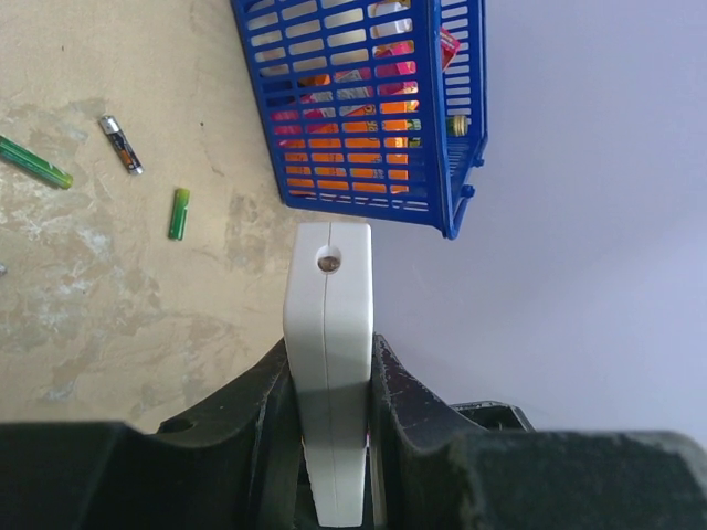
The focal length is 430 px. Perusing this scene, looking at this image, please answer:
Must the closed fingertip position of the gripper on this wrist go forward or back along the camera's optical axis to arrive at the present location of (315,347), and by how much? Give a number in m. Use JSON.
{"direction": "back", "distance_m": 0.051}

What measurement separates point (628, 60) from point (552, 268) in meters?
0.35

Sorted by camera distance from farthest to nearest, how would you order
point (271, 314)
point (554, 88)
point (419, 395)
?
point (554, 88), point (271, 314), point (419, 395)

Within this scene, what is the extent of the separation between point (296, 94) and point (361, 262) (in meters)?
0.38

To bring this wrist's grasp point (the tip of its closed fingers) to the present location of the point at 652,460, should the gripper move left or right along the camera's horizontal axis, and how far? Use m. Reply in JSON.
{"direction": "right", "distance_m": 0.030}

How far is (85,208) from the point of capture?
0.938 ft

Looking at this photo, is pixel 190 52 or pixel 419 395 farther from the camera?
pixel 190 52

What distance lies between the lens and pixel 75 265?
0.922 feet

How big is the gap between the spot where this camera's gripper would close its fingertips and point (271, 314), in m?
0.37

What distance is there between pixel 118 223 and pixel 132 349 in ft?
0.31

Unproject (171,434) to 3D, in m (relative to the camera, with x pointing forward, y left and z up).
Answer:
(0.065, 0.029, -0.025)

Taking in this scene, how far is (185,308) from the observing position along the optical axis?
37.5cm

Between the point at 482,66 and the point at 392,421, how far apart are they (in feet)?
2.37

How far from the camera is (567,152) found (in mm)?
709

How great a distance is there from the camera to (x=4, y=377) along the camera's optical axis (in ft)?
0.80

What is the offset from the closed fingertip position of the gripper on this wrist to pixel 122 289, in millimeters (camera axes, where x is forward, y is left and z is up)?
(167, 168, 9)

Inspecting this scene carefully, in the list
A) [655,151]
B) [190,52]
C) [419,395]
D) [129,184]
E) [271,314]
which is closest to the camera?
[419,395]

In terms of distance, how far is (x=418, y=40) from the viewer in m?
0.35

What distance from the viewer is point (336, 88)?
40.8 cm

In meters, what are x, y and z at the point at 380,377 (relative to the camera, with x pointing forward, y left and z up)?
(0.099, -0.005, -0.025)

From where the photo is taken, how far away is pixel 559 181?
28.06 inches

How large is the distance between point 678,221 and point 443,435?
2.499 ft

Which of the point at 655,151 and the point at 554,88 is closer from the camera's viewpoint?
the point at 655,151

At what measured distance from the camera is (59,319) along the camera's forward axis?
0.893 feet

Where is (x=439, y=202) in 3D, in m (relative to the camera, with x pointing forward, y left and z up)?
(0.416, -0.076, 0.064)

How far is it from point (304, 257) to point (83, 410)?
276 mm

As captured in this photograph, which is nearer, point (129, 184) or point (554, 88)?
point (129, 184)
